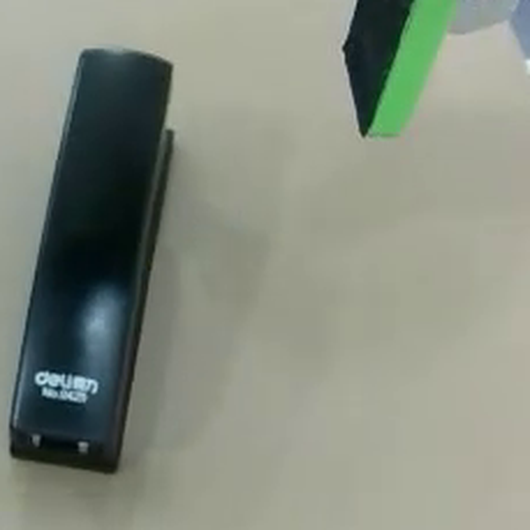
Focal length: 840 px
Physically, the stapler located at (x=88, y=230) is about 11.8 centimeters in length.
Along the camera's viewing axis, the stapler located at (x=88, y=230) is 22.3 centimeters out.
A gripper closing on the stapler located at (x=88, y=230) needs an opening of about 3.0 centimeters.
